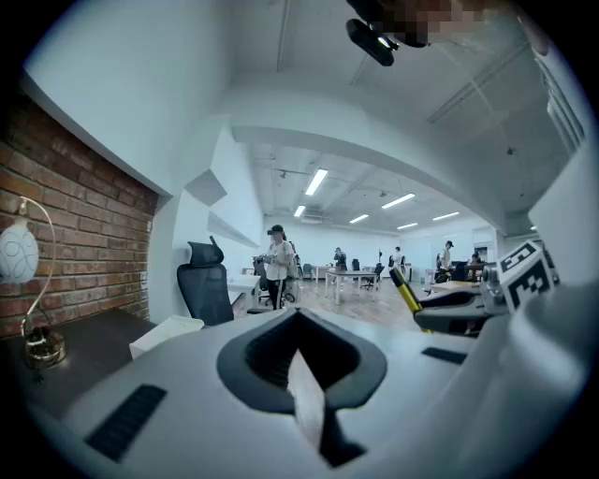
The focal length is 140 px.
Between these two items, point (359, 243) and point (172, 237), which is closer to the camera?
point (172, 237)

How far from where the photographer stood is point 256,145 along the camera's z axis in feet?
7.613

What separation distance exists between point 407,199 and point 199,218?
5.182m

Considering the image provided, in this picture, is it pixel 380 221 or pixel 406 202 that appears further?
pixel 380 221

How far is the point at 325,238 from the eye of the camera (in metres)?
5.088

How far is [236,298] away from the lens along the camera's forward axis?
114.21 inches

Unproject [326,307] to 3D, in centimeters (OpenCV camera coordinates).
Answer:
(62.4, 151.8, 293.3)

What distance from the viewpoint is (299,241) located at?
16.409 feet

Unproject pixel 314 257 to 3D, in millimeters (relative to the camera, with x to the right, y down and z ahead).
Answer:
(602, 660, 5002)

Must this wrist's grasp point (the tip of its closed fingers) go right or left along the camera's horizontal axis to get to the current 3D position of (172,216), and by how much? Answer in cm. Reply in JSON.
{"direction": "left", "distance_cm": 77.2}

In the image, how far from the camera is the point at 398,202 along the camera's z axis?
11.945ft

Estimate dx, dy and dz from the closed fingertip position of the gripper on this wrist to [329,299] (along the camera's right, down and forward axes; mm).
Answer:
(810, 1508, 3312)

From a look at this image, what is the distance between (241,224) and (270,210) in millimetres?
2664

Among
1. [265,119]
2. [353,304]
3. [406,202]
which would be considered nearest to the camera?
[265,119]

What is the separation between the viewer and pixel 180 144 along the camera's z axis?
639mm

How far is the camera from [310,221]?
497.2cm

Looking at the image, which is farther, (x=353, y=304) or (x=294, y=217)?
(x=294, y=217)

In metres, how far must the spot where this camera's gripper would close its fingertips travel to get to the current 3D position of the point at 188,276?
0.883

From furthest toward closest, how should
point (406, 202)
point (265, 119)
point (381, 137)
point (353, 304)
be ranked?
point (406, 202) > point (353, 304) > point (381, 137) > point (265, 119)

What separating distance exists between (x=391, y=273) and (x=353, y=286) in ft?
17.464

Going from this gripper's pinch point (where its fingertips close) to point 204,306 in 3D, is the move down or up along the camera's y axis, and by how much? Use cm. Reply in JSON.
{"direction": "down", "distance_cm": 37.3}

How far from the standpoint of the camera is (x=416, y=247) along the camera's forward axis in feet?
15.868

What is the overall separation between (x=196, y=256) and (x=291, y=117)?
1.341 metres

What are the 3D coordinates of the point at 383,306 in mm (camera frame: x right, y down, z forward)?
(2023, 1598, 2874)

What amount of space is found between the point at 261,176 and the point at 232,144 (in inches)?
97.65

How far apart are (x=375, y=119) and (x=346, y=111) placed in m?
0.392

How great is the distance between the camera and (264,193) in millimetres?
4301
